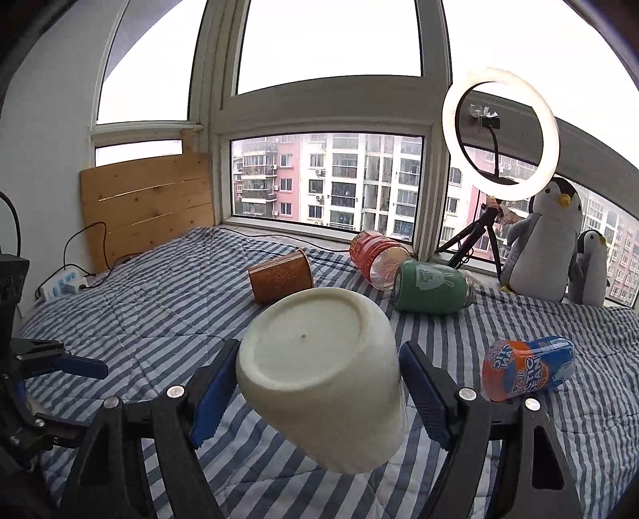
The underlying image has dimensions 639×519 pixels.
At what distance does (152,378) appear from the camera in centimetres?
20.9

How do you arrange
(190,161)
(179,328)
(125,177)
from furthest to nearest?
(190,161) > (125,177) > (179,328)

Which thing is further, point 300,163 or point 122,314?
point 300,163

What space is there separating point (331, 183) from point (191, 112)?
1.904 ft

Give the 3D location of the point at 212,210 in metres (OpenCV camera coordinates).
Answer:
(-0.388, -0.240, 0.807)

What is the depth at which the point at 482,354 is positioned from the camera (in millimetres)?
263

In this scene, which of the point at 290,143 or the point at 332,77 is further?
the point at 290,143

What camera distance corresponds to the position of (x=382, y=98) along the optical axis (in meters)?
0.46

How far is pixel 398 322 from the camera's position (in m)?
0.33

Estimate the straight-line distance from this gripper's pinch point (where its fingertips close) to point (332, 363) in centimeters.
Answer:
4.5

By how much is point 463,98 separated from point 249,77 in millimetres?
658

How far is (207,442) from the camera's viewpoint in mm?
159

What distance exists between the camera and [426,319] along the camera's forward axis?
34.0cm

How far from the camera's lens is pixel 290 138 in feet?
2.20

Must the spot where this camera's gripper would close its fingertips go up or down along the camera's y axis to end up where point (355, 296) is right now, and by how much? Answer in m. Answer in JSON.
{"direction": "up", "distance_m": 0.028}

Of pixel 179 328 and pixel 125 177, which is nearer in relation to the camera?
pixel 179 328

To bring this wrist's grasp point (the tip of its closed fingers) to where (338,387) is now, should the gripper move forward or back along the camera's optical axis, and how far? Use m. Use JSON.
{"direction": "back", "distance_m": 0.052}

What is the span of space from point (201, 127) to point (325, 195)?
51.0 centimetres

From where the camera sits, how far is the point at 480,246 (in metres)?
0.54

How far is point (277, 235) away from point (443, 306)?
526 mm

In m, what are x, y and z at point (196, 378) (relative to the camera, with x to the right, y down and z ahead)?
(-0.048, 0.039, 0.081)

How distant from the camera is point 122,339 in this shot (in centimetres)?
25.4

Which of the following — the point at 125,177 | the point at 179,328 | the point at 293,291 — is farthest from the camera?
the point at 125,177

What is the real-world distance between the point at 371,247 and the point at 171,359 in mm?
341

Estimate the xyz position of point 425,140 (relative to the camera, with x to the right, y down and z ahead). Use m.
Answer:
(0.252, -0.326, 0.485)

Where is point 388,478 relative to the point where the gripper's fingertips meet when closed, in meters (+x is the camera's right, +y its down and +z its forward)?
(0.052, 0.120, 0.010)

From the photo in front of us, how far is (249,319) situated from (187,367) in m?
0.12
